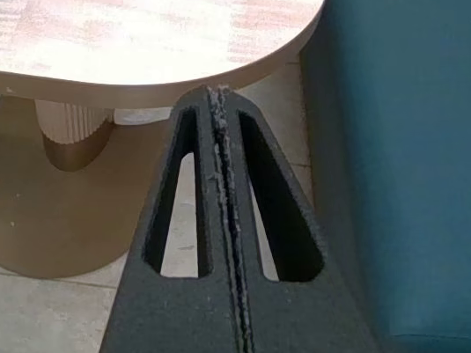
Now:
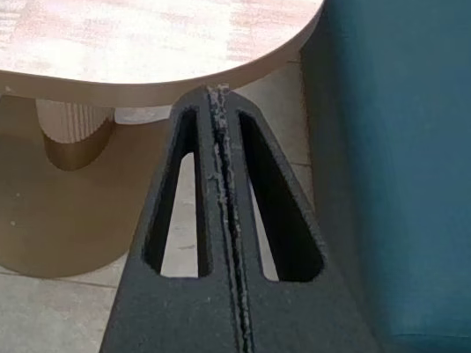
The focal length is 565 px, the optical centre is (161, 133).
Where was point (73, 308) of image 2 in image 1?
[72, 309]
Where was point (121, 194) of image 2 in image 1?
[120, 194]
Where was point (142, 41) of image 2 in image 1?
[142, 43]
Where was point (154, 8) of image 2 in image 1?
[154, 9]
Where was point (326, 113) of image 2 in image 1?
[325, 114]
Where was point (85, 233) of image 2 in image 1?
[85, 234]
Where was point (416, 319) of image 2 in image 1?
[416, 320]
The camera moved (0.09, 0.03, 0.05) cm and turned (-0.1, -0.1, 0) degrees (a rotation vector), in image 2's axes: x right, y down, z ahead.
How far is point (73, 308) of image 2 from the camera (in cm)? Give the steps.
Same point in image 1: (72, 309)
Lens distortion: small
Corrected for the turn = (72, 309) rotated by (0.1, 0.1, 0) degrees = (73, 308)
Shift in x = 73 - 73 = 0 px, too small to triangulate
Depth by eye ~ 92.0 cm
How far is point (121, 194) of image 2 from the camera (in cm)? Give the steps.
Same point in image 1: (120, 194)
Lens distortion: small
Corrected for the turn = (120, 194) rotated by (0.1, 0.1, 0) degrees = (121, 193)
Shift in y = 193 - 194 = -1 px, too small to triangulate
Depth by eye ~ 105.8 cm
